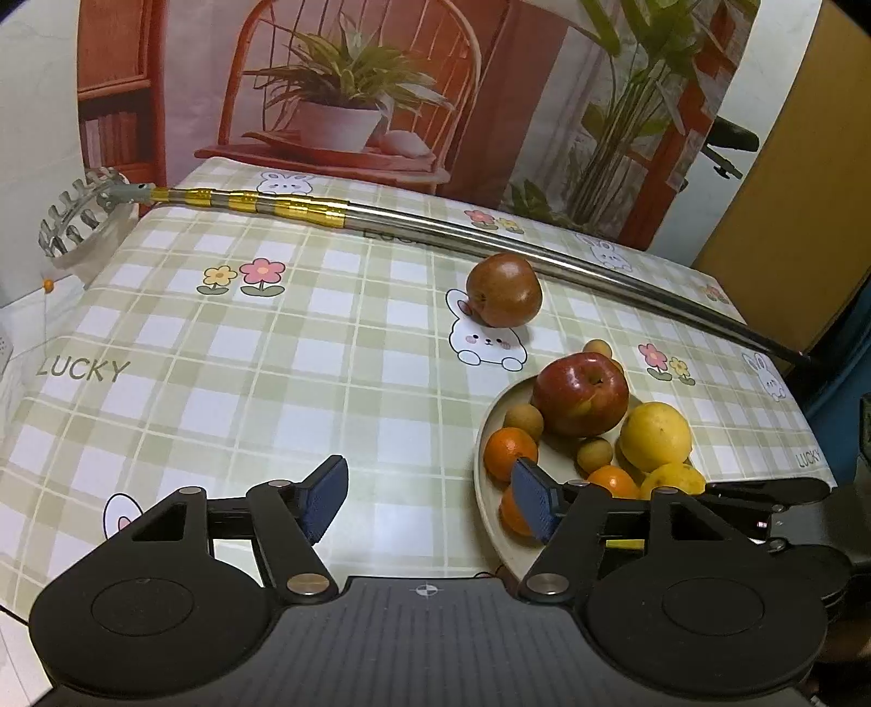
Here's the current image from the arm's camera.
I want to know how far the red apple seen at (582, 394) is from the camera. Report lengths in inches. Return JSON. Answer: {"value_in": 10.1}
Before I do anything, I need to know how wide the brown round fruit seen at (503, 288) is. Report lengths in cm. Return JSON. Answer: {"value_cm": 6.3}
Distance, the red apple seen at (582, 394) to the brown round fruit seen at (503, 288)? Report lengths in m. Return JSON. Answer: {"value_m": 0.119}
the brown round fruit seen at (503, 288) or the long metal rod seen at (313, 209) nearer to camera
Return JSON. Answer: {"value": "brown round fruit"}
